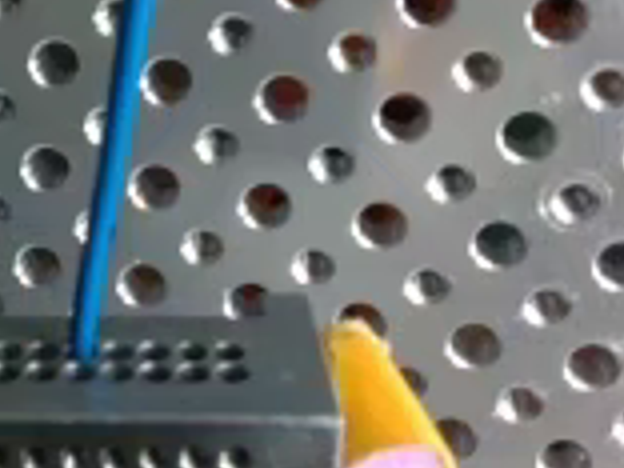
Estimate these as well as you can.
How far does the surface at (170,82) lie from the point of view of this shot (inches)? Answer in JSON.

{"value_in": 8.3}

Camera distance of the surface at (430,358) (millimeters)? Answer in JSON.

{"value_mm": 226}

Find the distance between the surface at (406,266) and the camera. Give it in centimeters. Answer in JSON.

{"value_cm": 21.9}

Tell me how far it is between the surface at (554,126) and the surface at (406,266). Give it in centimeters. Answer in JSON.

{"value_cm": 3.4}

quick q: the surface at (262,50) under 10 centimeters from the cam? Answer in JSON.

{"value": false}

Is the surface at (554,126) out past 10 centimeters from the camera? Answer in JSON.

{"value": true}

